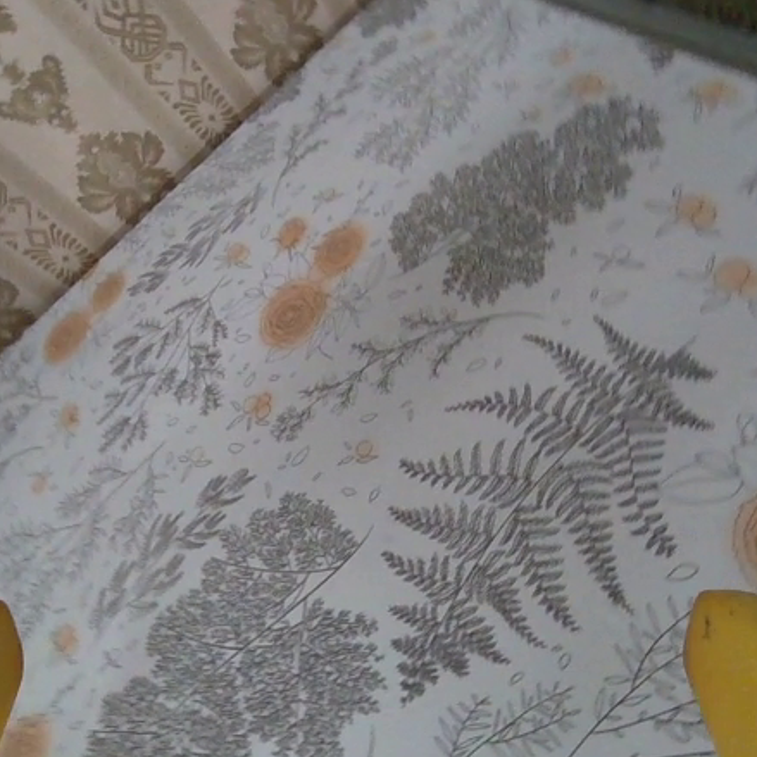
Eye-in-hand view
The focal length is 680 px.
Compared with the fingertips, the floral cloth at (492, 359) sits off to the side by 61 millimeters right.
Counting only the direction the gripper points, the floral cloth at (492, 359) is ahead of the jaw tips by 186 millimeters.
